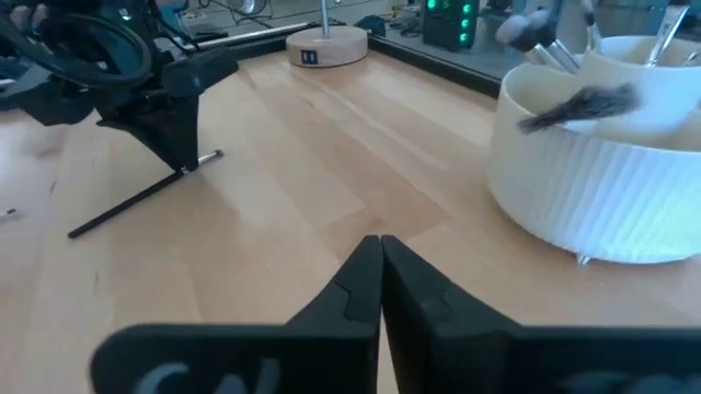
If I crop a thin strip at a time from the right side, which of the beige cup @ x=593, y=174 or the black handle @ x=121, y=210 stays in the picture longer?
the black handle
If the black handle @ x=121, y=210 were in the middle of the frame, which direction, right or left, would the camera turn to put the beige cup @ x=593, y=174 there instead?
right
